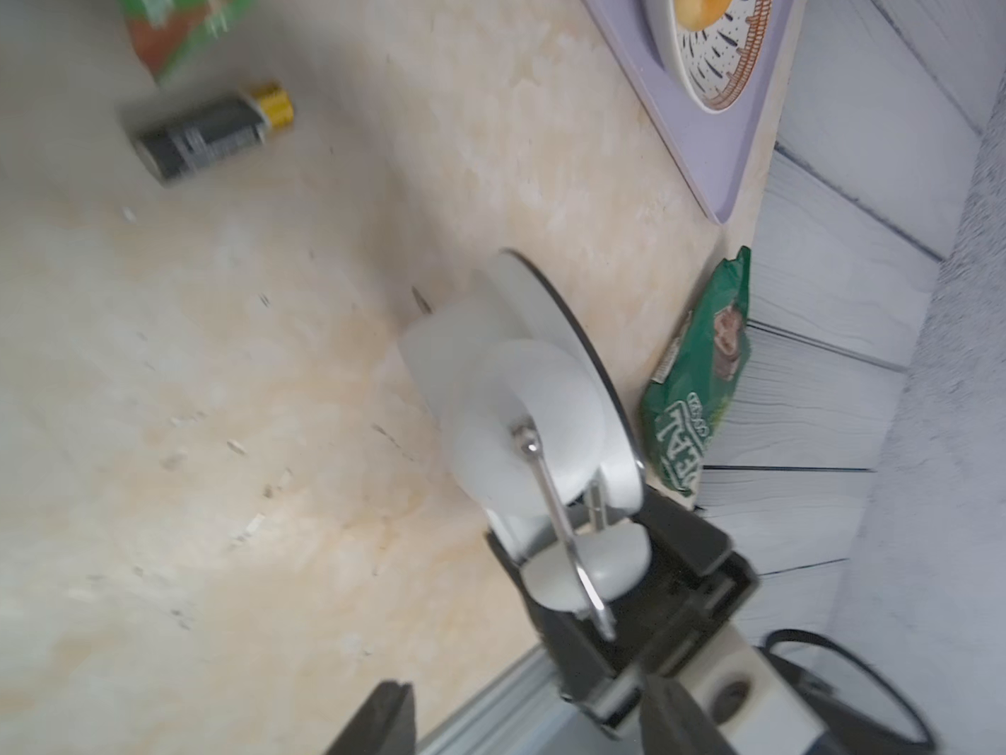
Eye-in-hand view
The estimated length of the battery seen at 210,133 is 0.05 meters.
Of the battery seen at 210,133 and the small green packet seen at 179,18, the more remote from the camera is the battery.
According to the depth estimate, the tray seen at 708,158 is 0.44 meters from the camera.
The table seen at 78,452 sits 0.15 meters from the camera.
